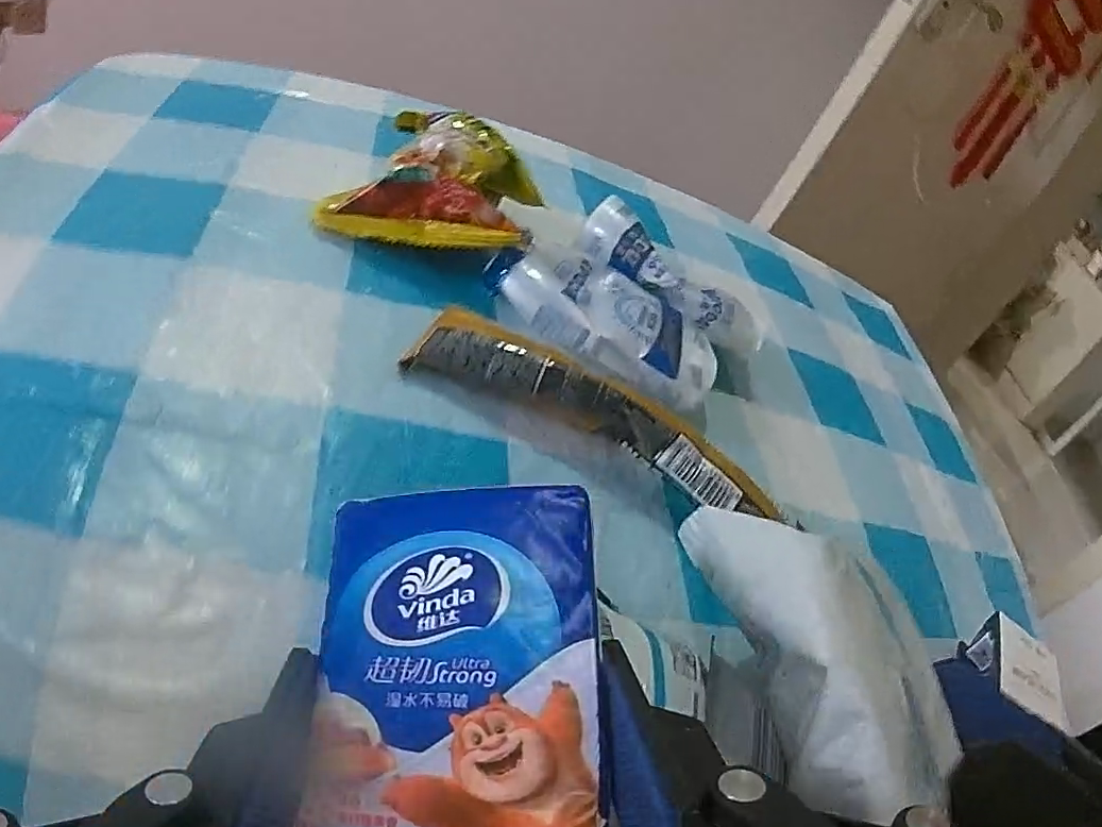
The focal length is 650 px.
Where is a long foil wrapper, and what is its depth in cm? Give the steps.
Location: (573, 400)
Opposite edges: (422, 334), (759, 487)
Size in pixels = √((759 − 422)² + (487 − 334)²) = 370 px
True size ≈ 11.9 cm
Depth = focal length × true size / size in pixels = 650 × 11.9 / 370 = 20.9 cm
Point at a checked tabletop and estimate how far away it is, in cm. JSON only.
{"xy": [41, 400], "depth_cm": 15.5}
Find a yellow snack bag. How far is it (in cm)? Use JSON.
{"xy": [435, 198], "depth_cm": 21.6}
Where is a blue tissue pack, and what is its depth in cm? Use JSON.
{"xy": [467, 676], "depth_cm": 10.4}
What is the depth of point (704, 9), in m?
0.950
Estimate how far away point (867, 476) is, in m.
0.269
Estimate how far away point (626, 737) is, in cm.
9.1
